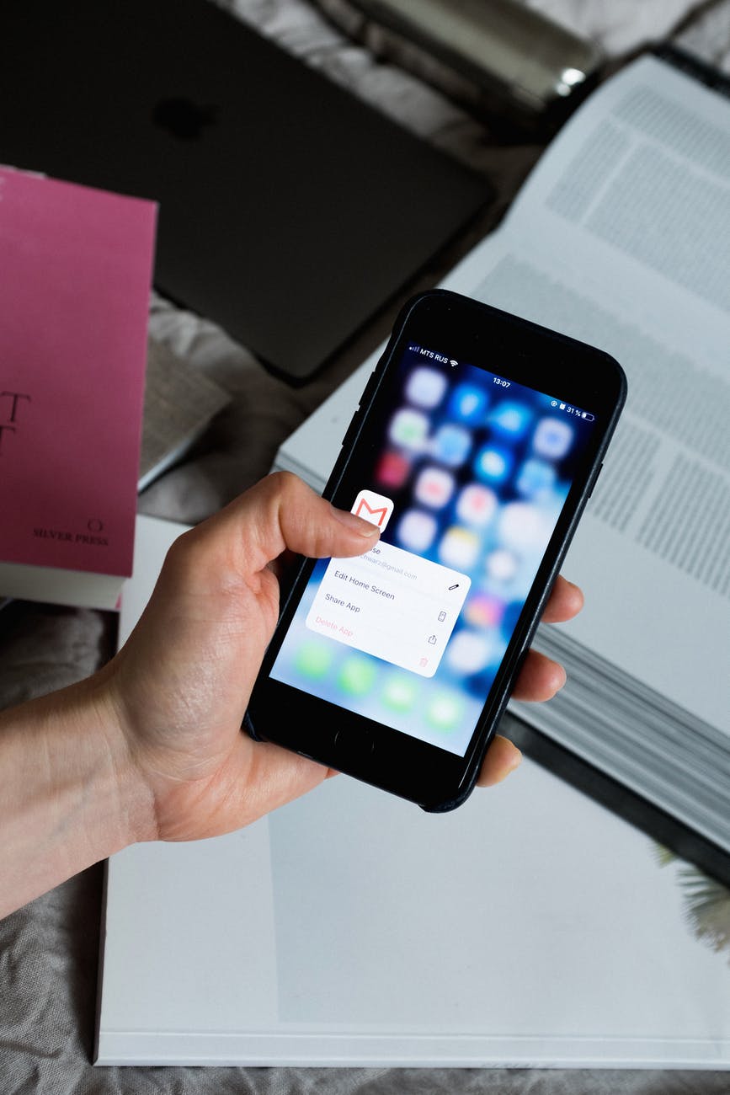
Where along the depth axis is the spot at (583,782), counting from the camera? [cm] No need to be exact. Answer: It's about 45 cm away.
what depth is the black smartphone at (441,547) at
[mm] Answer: That's 395 mm.
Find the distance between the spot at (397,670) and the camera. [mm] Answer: About 393 mm from the camera.
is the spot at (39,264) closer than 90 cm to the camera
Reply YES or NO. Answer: YES
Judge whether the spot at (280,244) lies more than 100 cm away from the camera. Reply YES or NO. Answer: NO
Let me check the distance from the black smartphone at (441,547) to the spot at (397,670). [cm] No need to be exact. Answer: The distance is about 4 cm.
